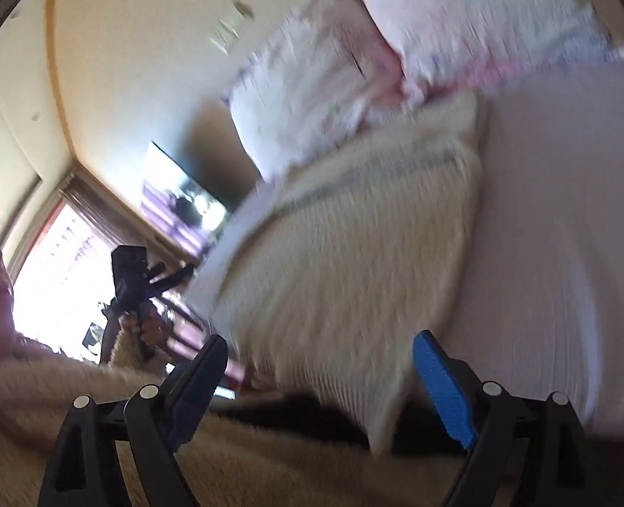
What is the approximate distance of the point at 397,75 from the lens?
1.369 ft

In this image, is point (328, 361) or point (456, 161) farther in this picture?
point (456, 161)

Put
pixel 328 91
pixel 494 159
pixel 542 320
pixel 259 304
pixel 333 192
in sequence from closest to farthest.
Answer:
1. pixel 542 320
2. pixel 494 159
3. pixel 259 304
4. pixel 333 192
5. pixel 328 91

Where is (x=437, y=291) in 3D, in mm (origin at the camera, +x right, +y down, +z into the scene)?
(90, 27, 175)

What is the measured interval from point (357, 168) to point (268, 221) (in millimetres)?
227

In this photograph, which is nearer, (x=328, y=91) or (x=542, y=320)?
(x=542, y=320)

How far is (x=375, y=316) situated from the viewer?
0.20m

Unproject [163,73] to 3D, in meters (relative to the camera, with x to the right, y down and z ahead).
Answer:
(-0.623, -0.758, 0.795)

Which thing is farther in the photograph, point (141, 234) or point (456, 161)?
point (141, 234)

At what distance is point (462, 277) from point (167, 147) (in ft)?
5.08

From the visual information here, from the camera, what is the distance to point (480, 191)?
0.648 ft

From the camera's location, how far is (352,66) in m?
0.43

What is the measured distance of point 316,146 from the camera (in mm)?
596

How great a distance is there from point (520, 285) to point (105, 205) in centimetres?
396.9

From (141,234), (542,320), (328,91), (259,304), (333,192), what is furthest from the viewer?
(141,234)

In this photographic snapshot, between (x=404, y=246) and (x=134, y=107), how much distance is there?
5.104 ft

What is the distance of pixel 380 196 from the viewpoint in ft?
1.01

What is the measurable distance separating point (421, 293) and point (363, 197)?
0.589 feet

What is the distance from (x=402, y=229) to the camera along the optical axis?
0.800 ft

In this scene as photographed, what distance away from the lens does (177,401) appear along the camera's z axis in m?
0.07

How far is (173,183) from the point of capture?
1.27 metres

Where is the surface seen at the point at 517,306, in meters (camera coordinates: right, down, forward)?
(0.125, 0.031, 0.125)

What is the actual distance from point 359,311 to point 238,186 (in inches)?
48.06
